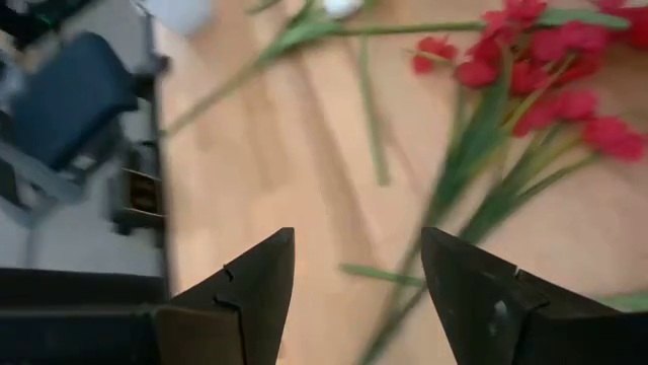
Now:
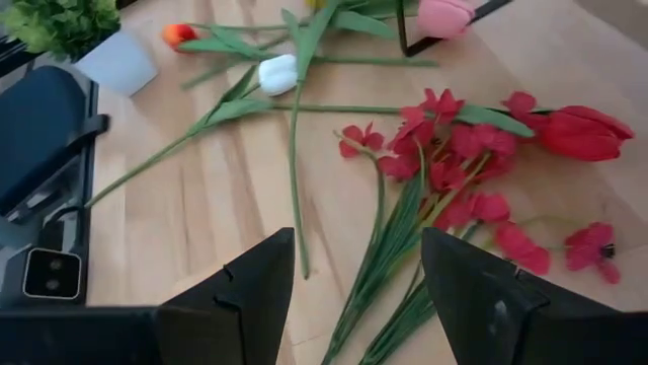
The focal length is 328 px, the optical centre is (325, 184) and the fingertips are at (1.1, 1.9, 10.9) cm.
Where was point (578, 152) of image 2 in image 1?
out of view
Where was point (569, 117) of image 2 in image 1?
out of view
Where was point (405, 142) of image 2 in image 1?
[485, 46]
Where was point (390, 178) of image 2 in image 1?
[467, 87]
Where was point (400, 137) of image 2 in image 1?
[484, 38]
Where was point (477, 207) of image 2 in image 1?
[562, 106]
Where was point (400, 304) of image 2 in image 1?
[481, 204]
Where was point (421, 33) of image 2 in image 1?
out of view
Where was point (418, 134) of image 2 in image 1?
[499, 38]
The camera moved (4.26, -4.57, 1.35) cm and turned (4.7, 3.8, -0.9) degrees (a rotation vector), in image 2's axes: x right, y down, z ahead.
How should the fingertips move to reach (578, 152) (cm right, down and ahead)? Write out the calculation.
Match in image 1: out of view, so can't triangulate
Estimated depth ≈ 20.4 cm
Right of the camera ≈ 16.0 cm
Down from the camera ≈ -2.0 cm
Offset = (right, down, depth) - fingertips = (16.0, -2.0, 20.4) - (1.1, 1.9, 10.9) = (14.9, -3.9, 9.5) cm
Between the fingers? no
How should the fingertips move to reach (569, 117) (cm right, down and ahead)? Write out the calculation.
Match in image 1: out of view, so can't triangulate
Estimated depth ≈ 20.6 cm
Right of the camera ≈ 15.5 cm
Down from the camera ≈ -4.3 cm
Offset = (right, down, depth) - fingertips = (15.5, -4.3, 20.6) - (1.1, 1.9, 10.9) = (14.4, -6.2, 9.7) cm
Between the fingers? no
